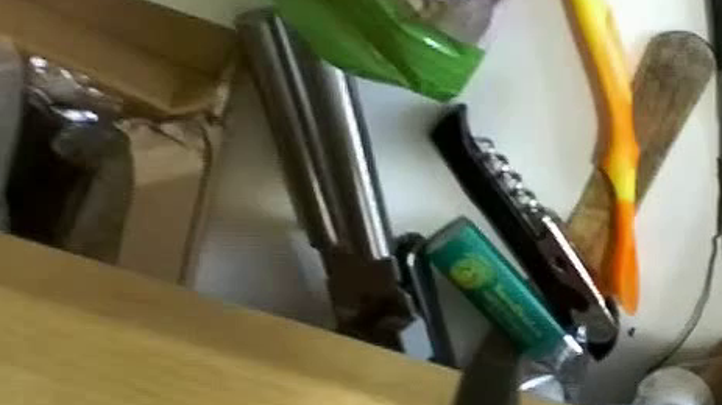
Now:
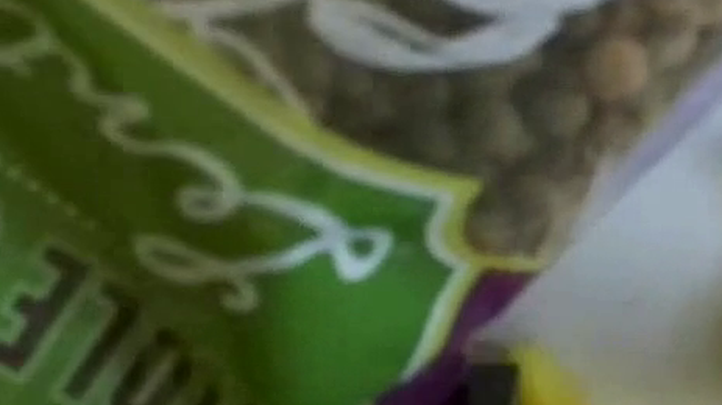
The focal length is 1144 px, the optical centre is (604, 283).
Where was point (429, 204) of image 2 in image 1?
out of view
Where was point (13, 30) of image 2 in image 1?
out of view
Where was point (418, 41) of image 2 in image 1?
out of view
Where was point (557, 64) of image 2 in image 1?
out of view
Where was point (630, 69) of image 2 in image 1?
out of view
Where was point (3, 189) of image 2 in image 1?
out of view
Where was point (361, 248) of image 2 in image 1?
out of view
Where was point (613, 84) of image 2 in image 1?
out of view
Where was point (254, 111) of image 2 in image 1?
out of view
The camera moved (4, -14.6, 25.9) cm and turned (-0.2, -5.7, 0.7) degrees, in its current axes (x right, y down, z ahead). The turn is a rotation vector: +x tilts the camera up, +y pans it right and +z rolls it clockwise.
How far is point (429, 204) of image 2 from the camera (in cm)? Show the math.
Same point in image 1: out of view, so can't triangulate
Depth ≈ 10.4 cm
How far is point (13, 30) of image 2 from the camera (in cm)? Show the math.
Same point in image 1: out of view, so can't triangulate
Depth ≈ 9.7 cm
